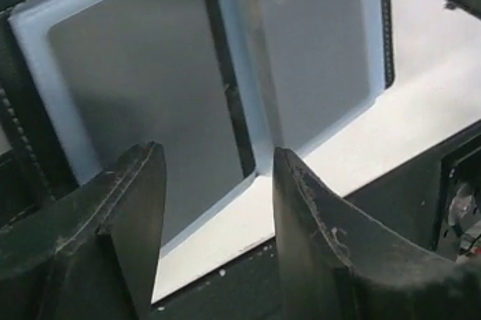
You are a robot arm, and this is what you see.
Question: To touch the greyish card seen at (316, 28) and then the dark card seen at (139, 69), should the gripper travel to the left or right?
a. left b. right
Answer: a. left

Question: Would 'it's to the left of the dark card seen at (139, 69)' be a correct hint for locating the greyish card seen at (316, 28) in this photo?
a. yes b. no
Answer: b. no

